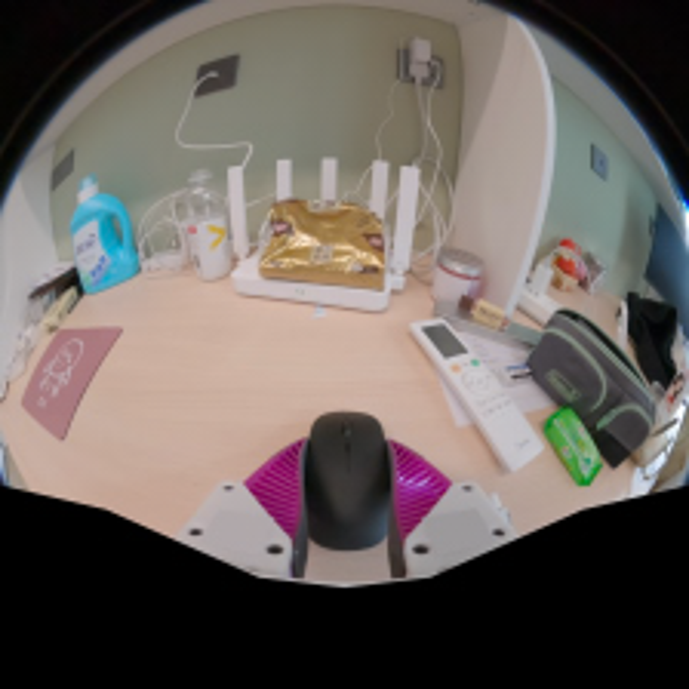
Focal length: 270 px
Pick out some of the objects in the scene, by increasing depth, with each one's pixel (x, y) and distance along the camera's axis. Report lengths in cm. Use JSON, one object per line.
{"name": "white remote control", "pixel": [505, 429], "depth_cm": 19.6}
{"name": "white paper", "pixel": [527, 395], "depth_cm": 24.3}
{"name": "gold foil bag", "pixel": [342, 244], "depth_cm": 30.1}
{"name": "glass jar", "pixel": [456, 272], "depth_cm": 32.1}
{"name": "clear plastic bottle", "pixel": [204, 213], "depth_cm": 32.6}
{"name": "white wifi router", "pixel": [247, 278], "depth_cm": 33.9}

